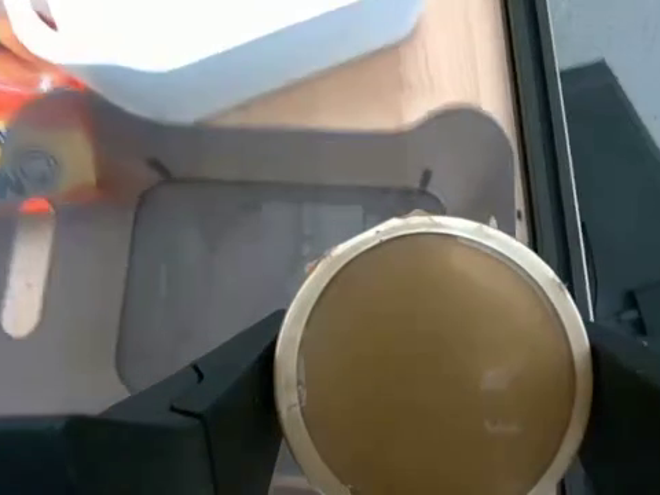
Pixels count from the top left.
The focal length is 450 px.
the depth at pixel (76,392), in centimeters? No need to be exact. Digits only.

24

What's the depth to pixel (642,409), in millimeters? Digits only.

65

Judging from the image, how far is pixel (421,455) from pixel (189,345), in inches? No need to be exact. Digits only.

7

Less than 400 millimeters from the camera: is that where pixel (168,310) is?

yes

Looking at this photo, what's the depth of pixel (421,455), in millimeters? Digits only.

76

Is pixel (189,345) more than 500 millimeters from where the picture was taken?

no

